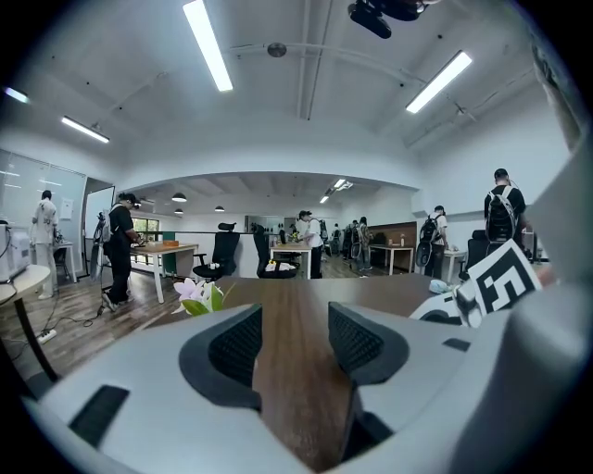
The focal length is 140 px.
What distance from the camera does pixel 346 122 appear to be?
7.999 ft

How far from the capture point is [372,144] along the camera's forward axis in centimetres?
247.3

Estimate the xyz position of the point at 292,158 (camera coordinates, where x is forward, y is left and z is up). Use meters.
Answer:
(2.433, 0.046, 1.432)

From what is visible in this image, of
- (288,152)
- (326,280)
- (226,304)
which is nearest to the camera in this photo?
(226,304)

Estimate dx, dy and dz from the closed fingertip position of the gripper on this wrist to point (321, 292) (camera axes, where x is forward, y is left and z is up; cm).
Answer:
(43.6, -10.0, -18.3)

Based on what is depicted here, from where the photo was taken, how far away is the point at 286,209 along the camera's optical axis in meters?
5.265

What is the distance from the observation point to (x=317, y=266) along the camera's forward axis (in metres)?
2.855

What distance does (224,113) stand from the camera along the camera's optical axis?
2.281 meters

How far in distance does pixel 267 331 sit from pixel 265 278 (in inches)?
68.47

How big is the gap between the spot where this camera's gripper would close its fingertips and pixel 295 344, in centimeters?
22.9

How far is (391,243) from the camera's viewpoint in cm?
392.8

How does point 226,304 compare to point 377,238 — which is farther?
point 377,238

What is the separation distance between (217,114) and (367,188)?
17.478 feet

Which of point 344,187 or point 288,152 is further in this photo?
point 344,187

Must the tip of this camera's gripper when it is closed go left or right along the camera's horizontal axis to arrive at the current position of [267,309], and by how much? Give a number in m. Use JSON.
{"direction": "left", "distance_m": 0.092}

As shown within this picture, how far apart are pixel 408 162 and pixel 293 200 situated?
12.720ft

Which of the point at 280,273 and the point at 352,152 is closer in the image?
the point at 280,273

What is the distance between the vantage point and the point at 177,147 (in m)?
2.330

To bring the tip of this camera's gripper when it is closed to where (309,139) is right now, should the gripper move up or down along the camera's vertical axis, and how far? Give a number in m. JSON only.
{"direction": "up", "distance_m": 1.938}

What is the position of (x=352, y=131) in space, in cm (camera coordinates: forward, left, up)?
(245.1, -122.6, 219.3)

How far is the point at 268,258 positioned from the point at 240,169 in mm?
1733

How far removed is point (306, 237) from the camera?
2907mm

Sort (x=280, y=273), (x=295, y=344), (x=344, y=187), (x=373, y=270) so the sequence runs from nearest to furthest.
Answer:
(x=295, y=344)
(x=280, y=273)
(x=373, y=270)
(x=344, y=187)

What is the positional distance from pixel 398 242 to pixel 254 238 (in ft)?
13.379

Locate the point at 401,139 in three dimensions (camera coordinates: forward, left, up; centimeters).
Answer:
(243.3, -252.1, 226.3)

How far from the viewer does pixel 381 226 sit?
4489mm

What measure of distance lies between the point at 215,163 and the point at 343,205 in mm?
4526
